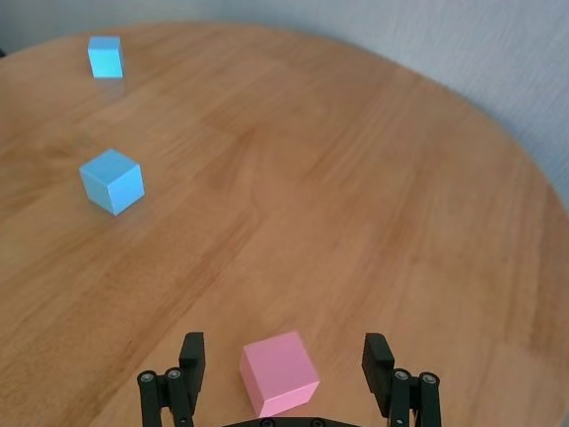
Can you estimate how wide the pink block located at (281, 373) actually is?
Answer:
3.9 cm
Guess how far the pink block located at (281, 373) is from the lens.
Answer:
19.4 cm
